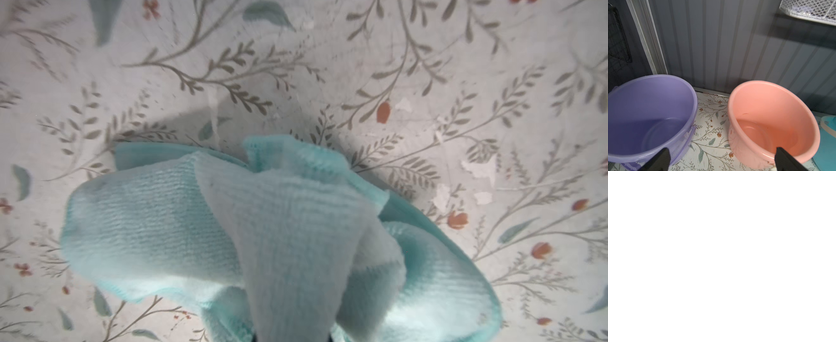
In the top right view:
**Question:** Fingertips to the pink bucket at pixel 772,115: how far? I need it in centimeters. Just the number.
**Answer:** 33.5

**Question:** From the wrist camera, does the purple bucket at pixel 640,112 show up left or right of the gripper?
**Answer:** left

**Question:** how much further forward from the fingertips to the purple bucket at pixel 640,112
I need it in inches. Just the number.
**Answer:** 8.0

